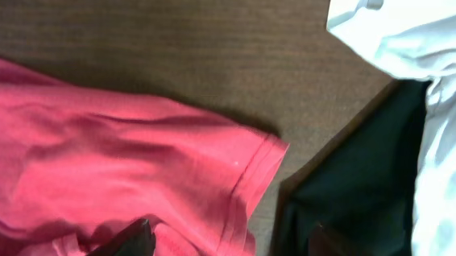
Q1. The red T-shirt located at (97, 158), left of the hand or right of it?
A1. Confirmed: left.

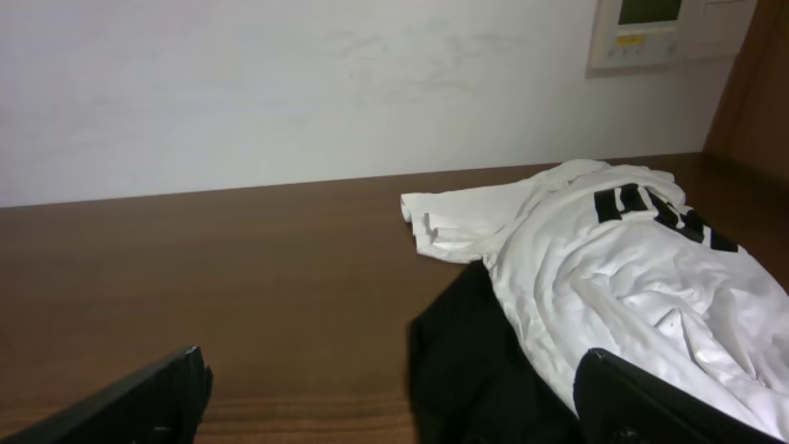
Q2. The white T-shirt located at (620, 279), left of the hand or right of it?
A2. Confirmed: right.

